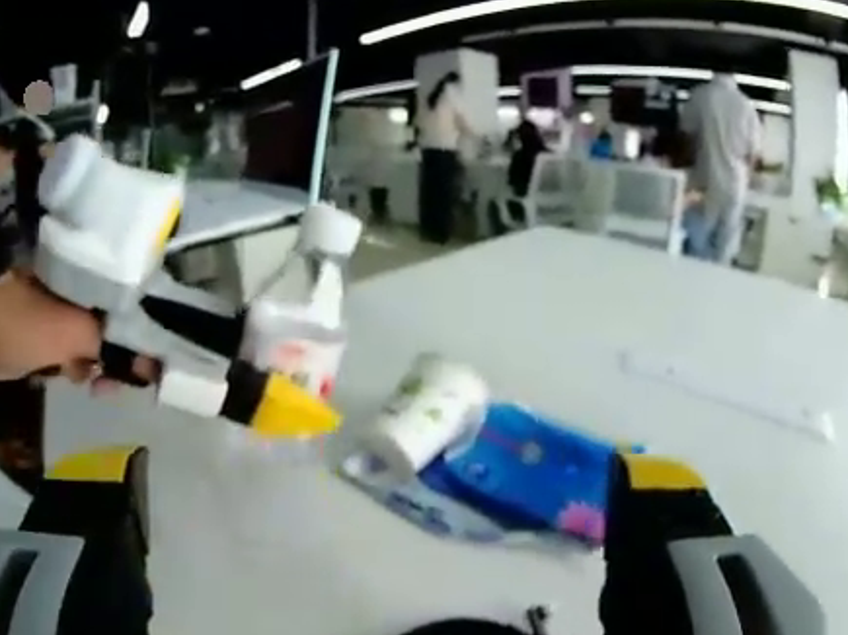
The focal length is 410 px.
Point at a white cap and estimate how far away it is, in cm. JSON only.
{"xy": [332, 232], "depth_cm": 21.4}
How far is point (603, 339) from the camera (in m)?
0.472
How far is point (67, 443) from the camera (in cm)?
30.7
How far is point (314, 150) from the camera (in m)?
0.591
